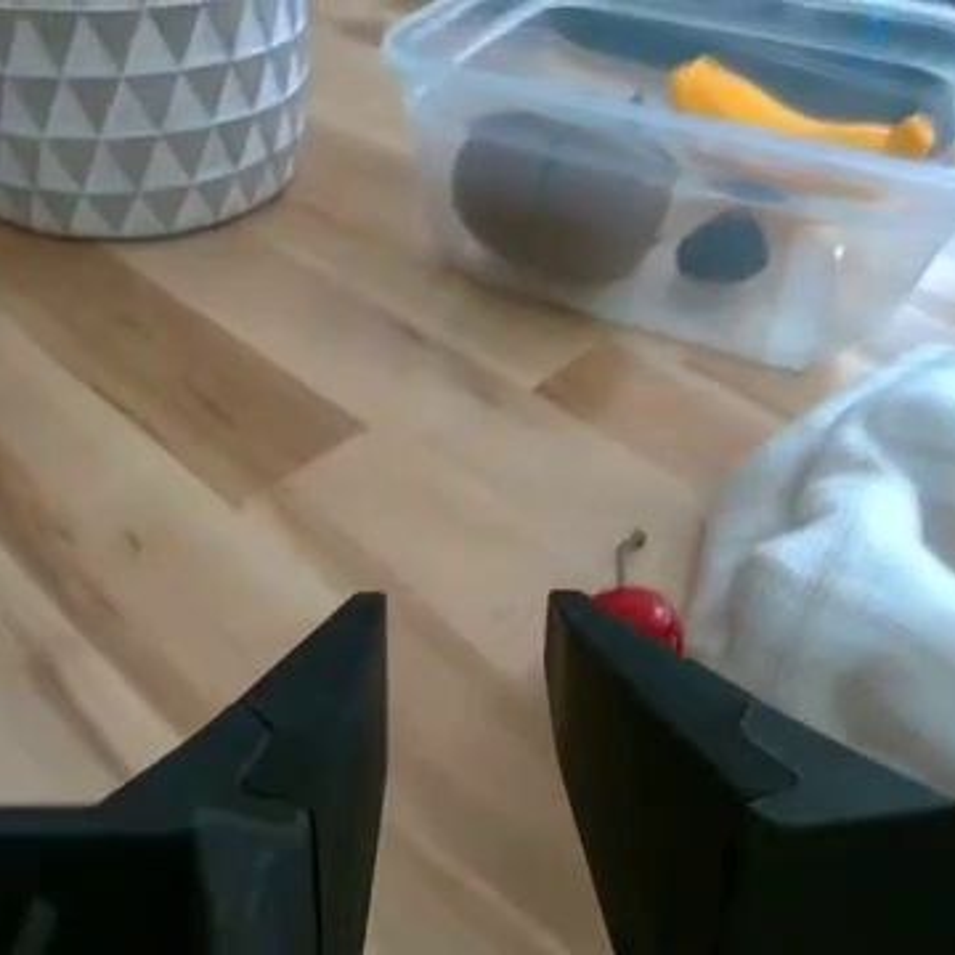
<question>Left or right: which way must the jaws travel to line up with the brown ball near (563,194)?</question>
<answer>right</answer>
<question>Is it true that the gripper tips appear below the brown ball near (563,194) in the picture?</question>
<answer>yes</answer>
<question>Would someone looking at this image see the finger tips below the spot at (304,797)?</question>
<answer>no</answer>
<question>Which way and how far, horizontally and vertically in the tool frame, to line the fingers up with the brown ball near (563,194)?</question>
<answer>right: 3.5cm, up: 4.6cm</answer>
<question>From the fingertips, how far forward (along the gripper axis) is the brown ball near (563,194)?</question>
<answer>15.3cm</answer>
